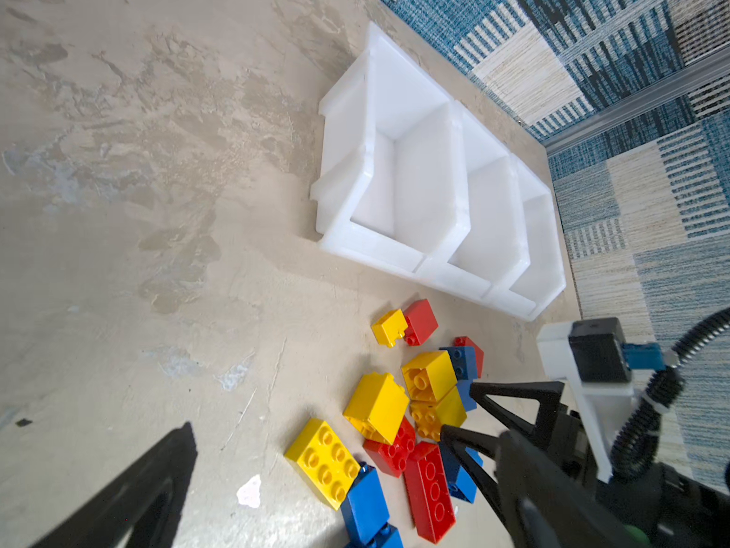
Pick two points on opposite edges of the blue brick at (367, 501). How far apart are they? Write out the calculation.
Real span: about 3.6 cm
Edges: (341, 509), (384, 497)
Span in the image = sqrt((384 - 341)^2 + (509 - 497)^2) = 45 px
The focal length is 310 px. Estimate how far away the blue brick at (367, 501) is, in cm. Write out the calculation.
Depth = focal length * real span / span in the image = 310 * 3.6 / 45 = 24.8 cm
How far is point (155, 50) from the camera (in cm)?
22.8
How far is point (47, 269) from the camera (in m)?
0.167
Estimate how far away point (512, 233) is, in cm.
36.5
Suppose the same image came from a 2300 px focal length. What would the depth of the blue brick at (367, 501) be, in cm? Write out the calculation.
Depth = focal length * real span / span in the image = 2300 * 3.6 / 45 = 184.0 cm
